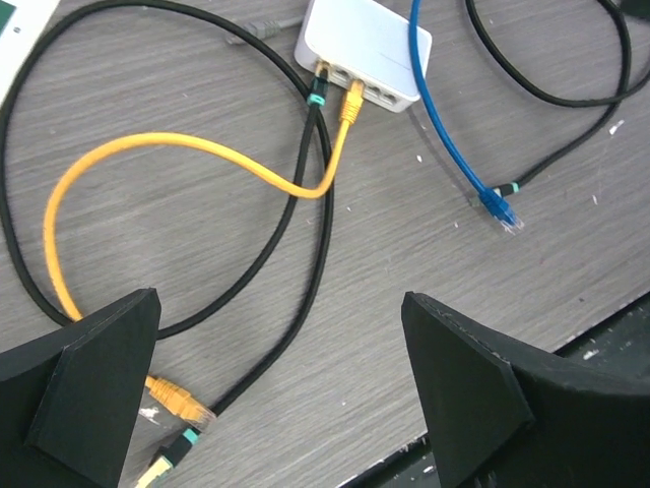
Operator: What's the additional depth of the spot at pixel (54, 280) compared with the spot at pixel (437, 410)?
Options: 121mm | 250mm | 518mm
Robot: 121mm
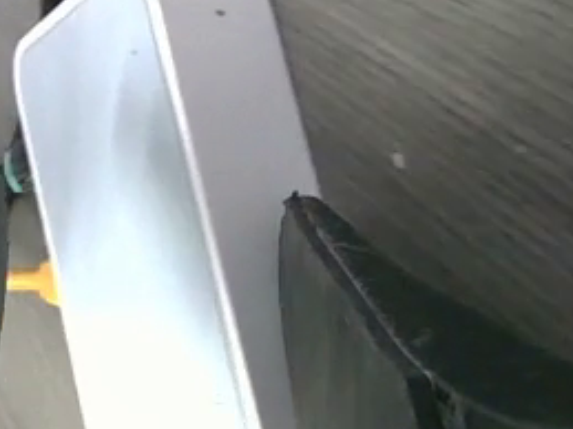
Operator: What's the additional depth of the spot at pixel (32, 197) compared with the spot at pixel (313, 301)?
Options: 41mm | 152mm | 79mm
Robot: 152mm
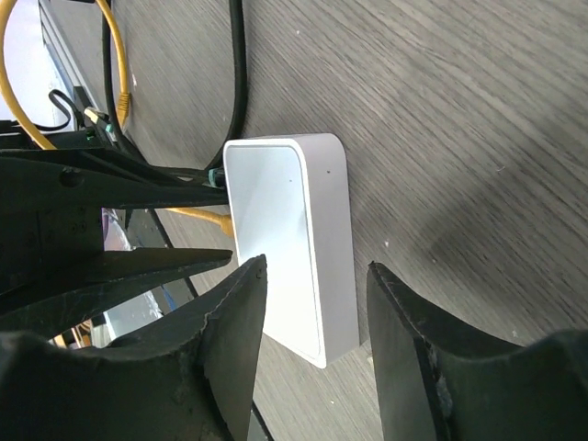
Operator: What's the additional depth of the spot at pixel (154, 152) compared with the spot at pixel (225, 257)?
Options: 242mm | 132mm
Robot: 132mm
